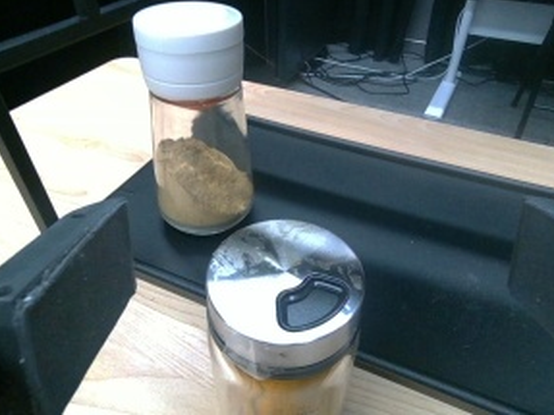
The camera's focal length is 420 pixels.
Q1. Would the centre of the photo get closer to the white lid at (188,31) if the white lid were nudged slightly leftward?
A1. no

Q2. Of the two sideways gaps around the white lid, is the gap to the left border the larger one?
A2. no

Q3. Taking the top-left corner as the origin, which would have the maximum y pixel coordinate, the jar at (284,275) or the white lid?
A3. the jar

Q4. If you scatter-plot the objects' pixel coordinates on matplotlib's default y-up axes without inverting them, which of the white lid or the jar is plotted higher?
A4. the jar

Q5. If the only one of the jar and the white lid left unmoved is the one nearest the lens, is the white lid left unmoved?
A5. no

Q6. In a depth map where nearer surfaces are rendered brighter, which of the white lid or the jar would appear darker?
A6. the white lid

